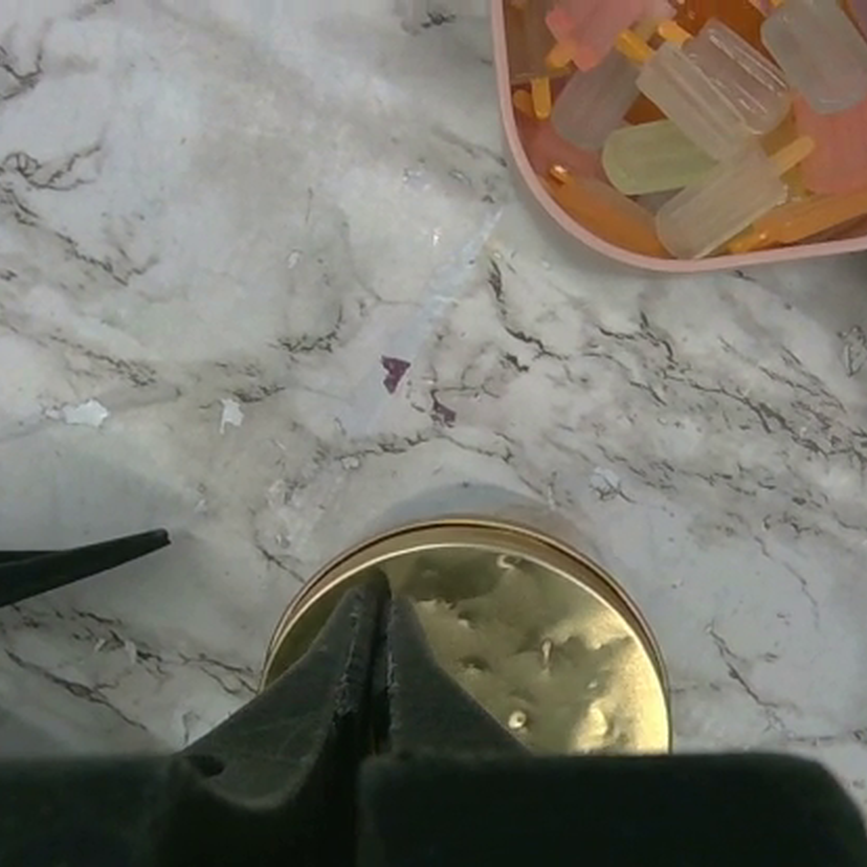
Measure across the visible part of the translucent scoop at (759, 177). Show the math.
Real size ~ 3.7 cm
Edge pixels: (664, 244), (811, 141)
Apparent size = sqrt((811 - 664)**2 + (244 - 141)**2) = 179 px
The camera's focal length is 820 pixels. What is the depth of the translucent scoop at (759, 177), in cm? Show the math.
Depth = focal length * real size / apparent size = 820 * 3.7 / 179 = 16.9 cm
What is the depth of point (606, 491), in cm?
21.6
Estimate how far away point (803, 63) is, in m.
0.177
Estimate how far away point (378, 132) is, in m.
0.206
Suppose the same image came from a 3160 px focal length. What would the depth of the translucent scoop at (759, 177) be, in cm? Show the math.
Depth = focal length * real size / apparent size = 3160 * 3.7 / 179 = 65.3 cm
